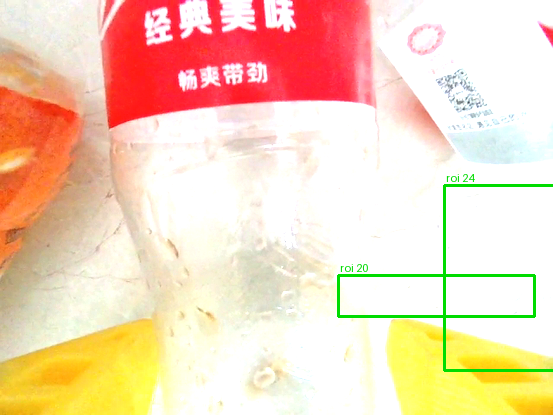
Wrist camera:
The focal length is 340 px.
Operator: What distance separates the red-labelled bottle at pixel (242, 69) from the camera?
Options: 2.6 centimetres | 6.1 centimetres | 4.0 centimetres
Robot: 6.1 centimetres
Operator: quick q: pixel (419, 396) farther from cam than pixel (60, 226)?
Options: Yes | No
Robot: No
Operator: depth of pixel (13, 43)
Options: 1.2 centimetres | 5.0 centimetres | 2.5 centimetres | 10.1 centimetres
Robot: 10.1 centimetres
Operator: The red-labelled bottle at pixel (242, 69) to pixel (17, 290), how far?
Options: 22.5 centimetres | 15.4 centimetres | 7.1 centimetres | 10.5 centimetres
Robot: 10.5 centimetres
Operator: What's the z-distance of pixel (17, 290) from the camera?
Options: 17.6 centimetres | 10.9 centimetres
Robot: 10.9 centimetres
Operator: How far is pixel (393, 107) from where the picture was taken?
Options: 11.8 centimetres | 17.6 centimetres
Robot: 11.8 centimetres
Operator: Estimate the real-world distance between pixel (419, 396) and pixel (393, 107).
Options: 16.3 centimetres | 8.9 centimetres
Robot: 8.9 centimetres
